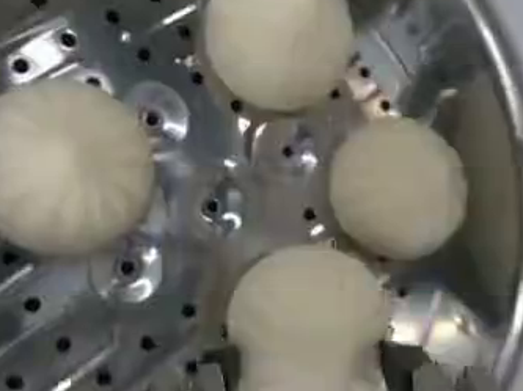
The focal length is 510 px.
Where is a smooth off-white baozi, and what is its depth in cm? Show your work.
Location: (58, 149)
Edge pixels: (59, 80), (59, 255)
Span in the image = 255 - 80 = 175 px
Actual span ≈ 6.9 cm
Distance from the camera = focal length · actual span / span in the image = 510 · 6.9 / 175 = 20.1 cm
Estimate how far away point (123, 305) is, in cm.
23.8
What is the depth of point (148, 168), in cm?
21.7
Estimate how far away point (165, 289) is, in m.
0.246
